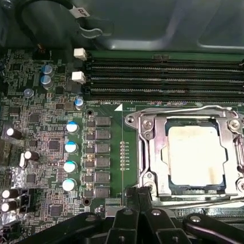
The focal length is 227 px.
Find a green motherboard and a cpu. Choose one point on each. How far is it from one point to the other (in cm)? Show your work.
Green motherboard: pixel (38, 135), depth ≈ 17.4 cm
Cpu: pixel (196, 156), depth ≈ 16.9 cm
Offset across the image ≈ 12.1 cm
Depth offset = 17.4 - 16.9 = 0.5 cm
Total distance = √(offset across the image² + depth offset²) = √(12.1² + 0.5²) = 12.1 cm
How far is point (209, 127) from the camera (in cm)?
17.6
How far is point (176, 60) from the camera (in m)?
0.197
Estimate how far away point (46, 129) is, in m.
0.176
